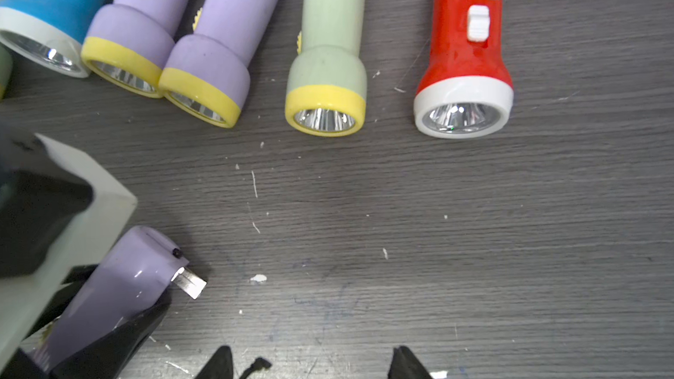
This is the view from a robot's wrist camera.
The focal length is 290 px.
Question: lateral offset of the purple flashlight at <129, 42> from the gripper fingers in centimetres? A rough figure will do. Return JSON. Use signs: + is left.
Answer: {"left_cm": 10}

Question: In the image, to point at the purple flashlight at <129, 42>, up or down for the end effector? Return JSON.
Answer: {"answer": "up"}

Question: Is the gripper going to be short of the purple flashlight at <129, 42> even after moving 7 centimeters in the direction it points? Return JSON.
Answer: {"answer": true}

